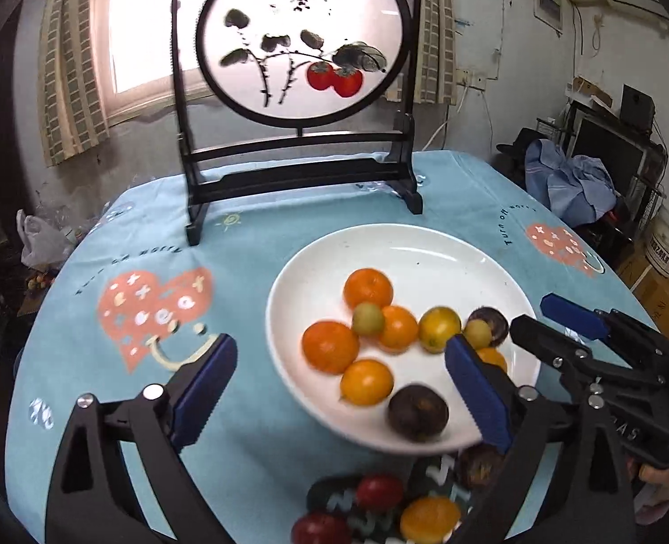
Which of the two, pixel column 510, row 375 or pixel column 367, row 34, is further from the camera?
Pixel column 367, row 34
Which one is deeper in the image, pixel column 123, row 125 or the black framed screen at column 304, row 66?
Pixel column 123, row 125
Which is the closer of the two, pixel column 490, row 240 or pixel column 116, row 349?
Pixel column 116, row 349
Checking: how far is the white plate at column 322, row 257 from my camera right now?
0.293 meters
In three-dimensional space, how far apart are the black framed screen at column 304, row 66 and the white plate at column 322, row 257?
0.263 meters
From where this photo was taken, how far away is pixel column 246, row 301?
0.269 meters
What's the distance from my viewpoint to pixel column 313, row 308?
0.258 meters
